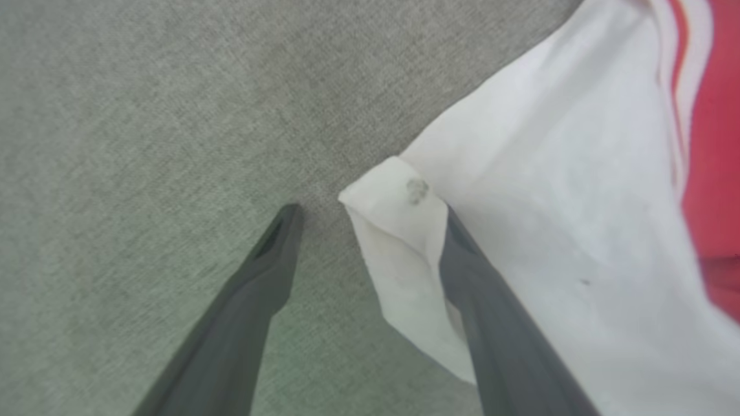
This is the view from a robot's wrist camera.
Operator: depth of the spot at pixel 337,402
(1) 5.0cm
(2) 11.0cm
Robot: 2
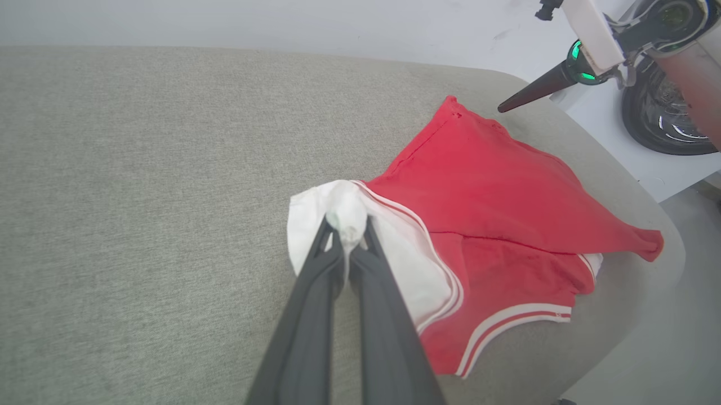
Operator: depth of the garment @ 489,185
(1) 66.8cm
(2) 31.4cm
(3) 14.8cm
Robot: 2
